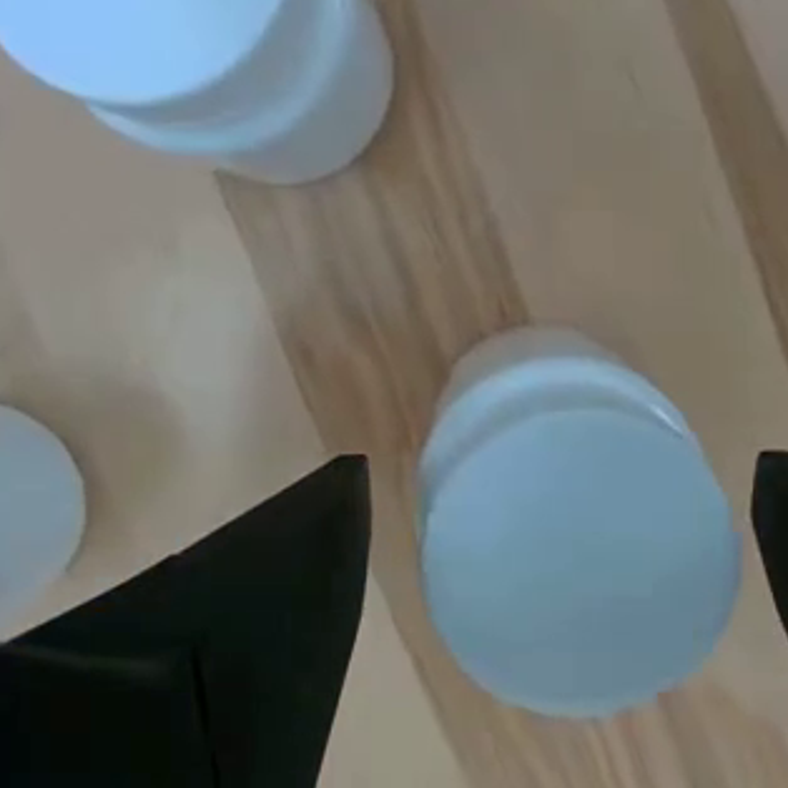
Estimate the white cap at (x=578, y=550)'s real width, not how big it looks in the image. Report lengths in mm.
The white cap at (x=578, y=550): about 34 mm.
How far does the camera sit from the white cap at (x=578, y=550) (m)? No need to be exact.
0.09 m or so.
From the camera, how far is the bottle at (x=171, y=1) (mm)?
It's roughly 81 mm from the lens.
